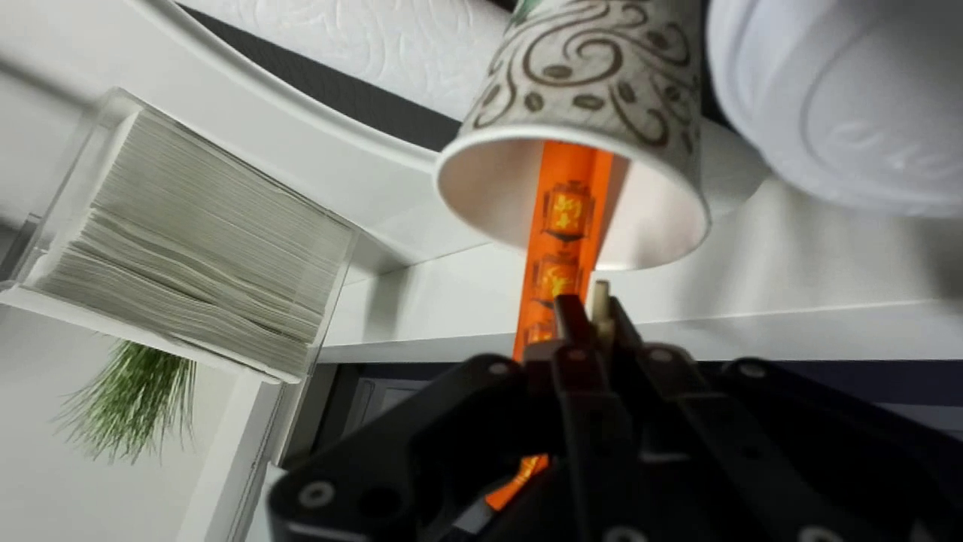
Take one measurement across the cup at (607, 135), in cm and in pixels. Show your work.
Actual size ≈ 7.1 cm
Opposite edges: (458, 135), (700, 135)
Size in pixels = 700 − 458 = 242 px
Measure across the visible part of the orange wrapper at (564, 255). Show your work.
Actual size ≈ 2.6 cm
Opposite edges: (528, 250), (596, 260)
Size in pixels = √((596 − 528)² + (260 − 250)²) = 69 px
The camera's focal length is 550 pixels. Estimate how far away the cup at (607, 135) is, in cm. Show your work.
Distance from the camera = focal length × actual size / size in pixels = 550 × 7.1 / 242 = 16.1 cm
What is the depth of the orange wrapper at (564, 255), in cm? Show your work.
Distance from the camera = focal length × actual size / size in pixels = 550 × 2.6 / 69 = 20.7 cm
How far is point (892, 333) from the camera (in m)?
0.295
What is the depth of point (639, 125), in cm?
14.7
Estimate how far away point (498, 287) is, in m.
0.546
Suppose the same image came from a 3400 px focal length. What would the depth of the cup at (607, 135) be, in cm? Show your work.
Distance from the camera = focal length × actual size / size in pixels = 3400 × 7.1 / 242 = 99.8 cm
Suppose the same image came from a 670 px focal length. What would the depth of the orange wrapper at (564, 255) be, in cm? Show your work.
Distance from the camera = focal length × actual size / size in pixels = 670 × 2.6 / 69 = 25.2 cm
